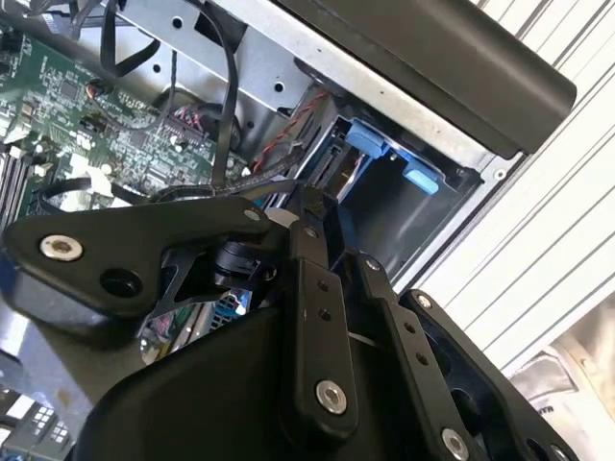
- what is distance of the spot at [503, 158] to the camera
- 15.5 cm
- Which lies at the greater depth: the spot at [312, 305] or the spot at [264, 60]?
- the spot at [264, 60]
- dist the spot at [90, 276] to the spot at [448, 130]?
- 13.5 cm
- Estimate, in the real 3D scene, the distance from the spot at [312, 305] to the spot at [503, 158].
- 11.6 cm
- I'm trying to figure out if the spot at [494, 320] or the spot at [448, 130] is closer to the camera. Which?
- the spot at [448, 130]
- Distance from the spot at [234, 339] to the spot at [494, 320]?
- 39.9 cm
- What depth would a depth sensor at the camera report for the spot at [90, 276]?
- 6.5 cm
- Are the camera and the spot at [234, 339] separated by more than 10 cm? Write 1 for yes and 0 for no.
- 0
